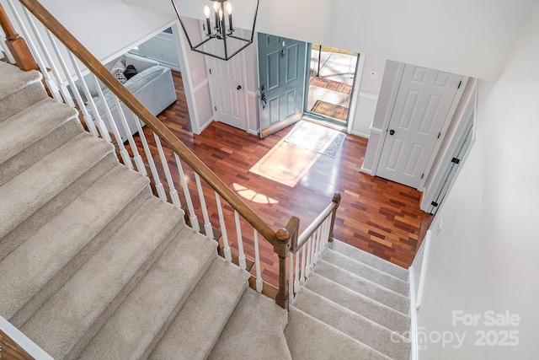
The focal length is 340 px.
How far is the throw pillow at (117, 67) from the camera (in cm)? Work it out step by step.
Edge pixels: (123, 60), (112, 74)
Real size ≈ 32.9 cm
Apparent size = √((123 - 112)² + (74 - 60)²) = 18 px
Distance = focal length · real size / apparent size = 340 · 32.9 / 18 = 621.4 cm
